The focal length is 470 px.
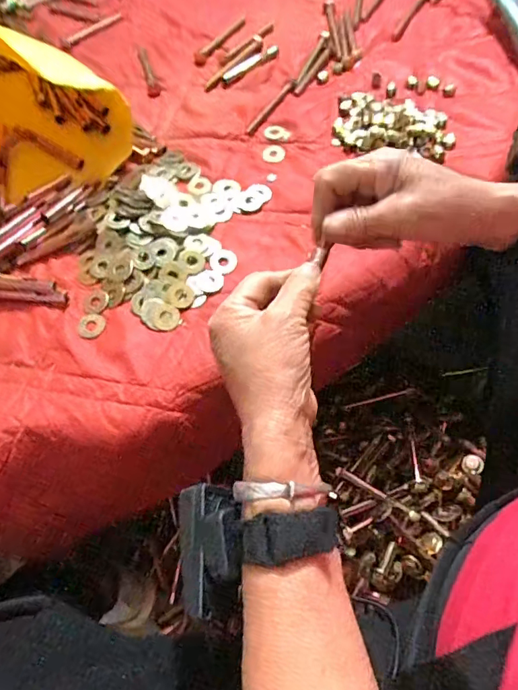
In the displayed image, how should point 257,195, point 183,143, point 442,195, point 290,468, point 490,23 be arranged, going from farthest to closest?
point 490,23 → point 183,143 → point 257,195 → point 442,195 → point 290,468

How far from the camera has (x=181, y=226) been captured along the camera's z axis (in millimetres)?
451

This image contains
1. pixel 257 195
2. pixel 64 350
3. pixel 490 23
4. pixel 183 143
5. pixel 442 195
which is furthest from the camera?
pixel 490 23

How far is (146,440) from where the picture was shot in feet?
1.23

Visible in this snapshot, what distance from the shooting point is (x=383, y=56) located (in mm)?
579

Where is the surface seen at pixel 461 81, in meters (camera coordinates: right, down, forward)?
(0.236, -0.307, 0.548)

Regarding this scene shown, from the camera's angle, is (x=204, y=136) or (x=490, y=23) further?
(x=490, y=23)

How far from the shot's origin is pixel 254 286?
1.020ft

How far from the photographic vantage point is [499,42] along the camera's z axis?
563 mm

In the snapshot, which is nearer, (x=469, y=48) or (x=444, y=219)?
(x=444, y=219)

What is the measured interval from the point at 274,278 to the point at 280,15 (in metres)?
0.51

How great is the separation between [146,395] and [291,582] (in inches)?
7.90

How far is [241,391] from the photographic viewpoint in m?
0.27

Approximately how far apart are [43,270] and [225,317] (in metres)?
0.25

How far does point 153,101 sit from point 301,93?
0.18 meters

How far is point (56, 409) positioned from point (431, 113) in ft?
1.58

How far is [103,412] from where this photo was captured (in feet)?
1.23

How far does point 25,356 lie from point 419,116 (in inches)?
18.40

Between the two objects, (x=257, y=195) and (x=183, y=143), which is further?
(x=183, y=143)

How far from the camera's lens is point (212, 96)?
22.28 inches

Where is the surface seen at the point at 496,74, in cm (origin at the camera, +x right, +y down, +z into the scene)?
(27.5, -31.3, 54.4)

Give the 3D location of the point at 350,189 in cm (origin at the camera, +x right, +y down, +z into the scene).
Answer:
(6.2, -10.5, 31.9)

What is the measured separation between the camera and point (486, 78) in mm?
544
